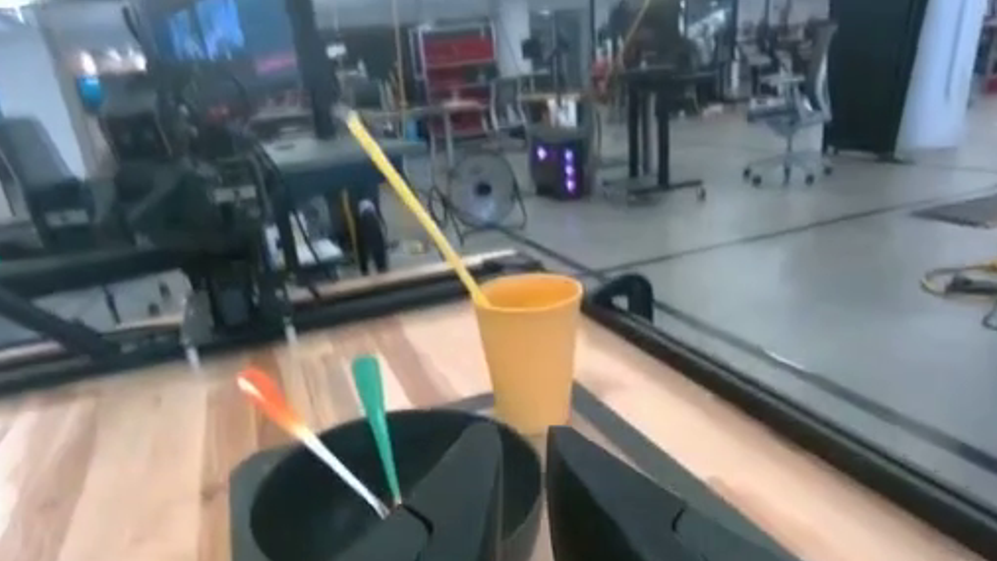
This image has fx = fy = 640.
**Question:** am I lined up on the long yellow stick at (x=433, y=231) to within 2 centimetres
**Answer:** No.

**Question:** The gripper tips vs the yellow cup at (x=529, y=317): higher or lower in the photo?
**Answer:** Lower.

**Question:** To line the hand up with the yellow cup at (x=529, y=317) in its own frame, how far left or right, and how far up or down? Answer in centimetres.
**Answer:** Right 3.4 centimetres; down 8.1 centimetres.

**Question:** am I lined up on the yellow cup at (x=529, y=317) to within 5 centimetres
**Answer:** No.

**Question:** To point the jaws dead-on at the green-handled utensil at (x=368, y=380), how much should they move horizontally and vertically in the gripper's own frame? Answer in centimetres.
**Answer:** Left 6.8 centimetres; down 10.2 centimetres.

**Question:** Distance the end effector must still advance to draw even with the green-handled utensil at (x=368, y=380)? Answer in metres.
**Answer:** 0.257 metres.

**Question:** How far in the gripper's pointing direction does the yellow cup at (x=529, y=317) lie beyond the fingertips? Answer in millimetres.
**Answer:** 313 millimetres.

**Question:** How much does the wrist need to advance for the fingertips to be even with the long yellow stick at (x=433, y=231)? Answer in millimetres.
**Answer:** 331 millimetres.

